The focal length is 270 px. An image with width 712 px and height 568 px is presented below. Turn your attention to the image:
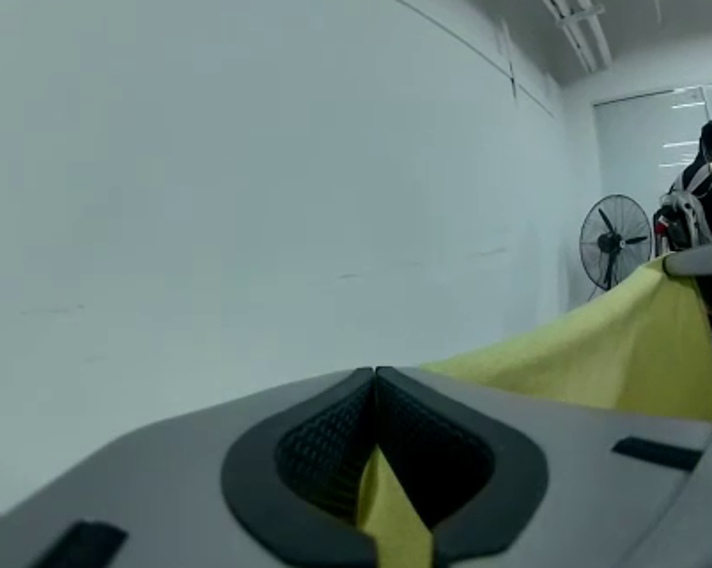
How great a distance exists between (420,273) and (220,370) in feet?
2.192

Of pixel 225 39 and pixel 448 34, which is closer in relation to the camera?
pixel 225 39

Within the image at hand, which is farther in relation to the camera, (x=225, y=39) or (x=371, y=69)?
(x=371, y=69)

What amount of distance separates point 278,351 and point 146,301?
1.073 feet

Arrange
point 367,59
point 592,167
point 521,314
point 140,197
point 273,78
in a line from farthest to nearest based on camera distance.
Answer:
point 592,167
point 521,314
point 367,59
point 273,78
point 140,197

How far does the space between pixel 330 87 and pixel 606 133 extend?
2.482 meters

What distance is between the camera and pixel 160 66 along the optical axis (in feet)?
1.283

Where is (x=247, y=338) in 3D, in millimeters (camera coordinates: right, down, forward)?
(-257, 134, 618)

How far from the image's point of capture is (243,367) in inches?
24.44

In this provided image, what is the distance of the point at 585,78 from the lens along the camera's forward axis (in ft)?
4.849

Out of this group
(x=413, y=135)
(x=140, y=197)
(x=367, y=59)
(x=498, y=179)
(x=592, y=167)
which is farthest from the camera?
(x=592, y=167)

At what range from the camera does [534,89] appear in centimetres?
134.3

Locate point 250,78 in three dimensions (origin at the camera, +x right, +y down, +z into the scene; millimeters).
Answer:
(-262, -485, 505)

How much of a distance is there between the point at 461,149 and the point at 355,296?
0.746m

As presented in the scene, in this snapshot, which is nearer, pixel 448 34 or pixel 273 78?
pixel 273 78

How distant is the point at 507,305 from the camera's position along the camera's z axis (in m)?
1.304

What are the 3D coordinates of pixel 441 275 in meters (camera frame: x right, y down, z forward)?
(0.319, -0.029, 0.967)

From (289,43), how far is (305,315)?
2.417 feet

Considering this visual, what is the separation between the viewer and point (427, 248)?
0.910m

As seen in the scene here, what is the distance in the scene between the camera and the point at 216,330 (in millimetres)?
577

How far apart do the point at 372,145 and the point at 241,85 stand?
0.401m

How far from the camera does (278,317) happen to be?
65.6 centimetres

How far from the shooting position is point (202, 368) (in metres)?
0.568
